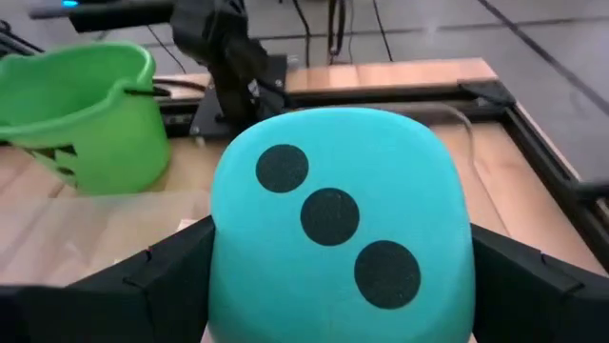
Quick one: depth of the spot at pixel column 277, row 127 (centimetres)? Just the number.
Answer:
9.6
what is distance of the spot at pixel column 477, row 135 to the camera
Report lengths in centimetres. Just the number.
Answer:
41.4
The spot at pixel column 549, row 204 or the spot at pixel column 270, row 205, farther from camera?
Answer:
spot at pixel column 549, row 204
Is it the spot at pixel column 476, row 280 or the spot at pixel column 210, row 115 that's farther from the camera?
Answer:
spot at pixel column 210, row 115
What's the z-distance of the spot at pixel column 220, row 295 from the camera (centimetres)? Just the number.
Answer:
8.3
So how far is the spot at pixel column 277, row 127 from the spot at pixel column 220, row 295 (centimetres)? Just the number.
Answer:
5.1
